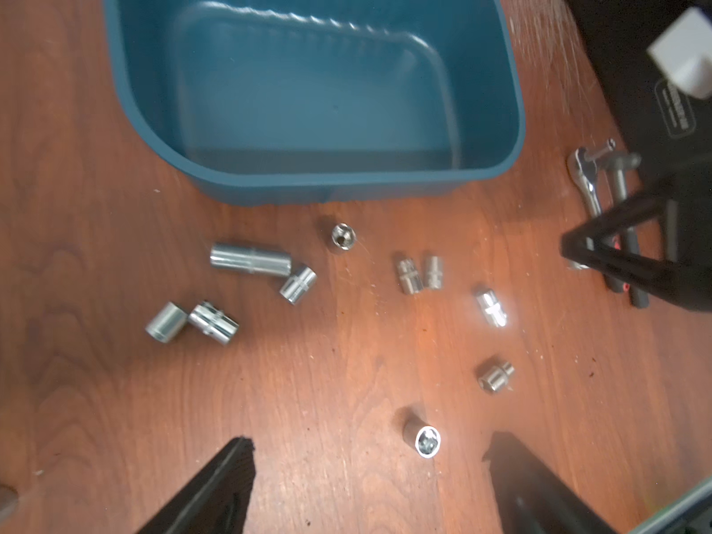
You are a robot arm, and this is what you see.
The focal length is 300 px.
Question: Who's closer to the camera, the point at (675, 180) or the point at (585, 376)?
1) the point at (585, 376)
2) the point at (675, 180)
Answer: 2

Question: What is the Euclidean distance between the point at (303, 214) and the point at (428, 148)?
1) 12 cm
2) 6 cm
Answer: 1

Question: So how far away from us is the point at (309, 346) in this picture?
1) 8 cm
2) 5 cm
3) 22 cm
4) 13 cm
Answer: 3

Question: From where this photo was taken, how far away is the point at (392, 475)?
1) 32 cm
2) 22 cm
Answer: 2

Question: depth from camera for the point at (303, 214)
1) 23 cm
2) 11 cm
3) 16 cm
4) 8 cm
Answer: 1

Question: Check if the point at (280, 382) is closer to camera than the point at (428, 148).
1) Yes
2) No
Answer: 1

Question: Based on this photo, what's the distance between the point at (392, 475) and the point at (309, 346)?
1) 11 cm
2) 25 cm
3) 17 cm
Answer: 1

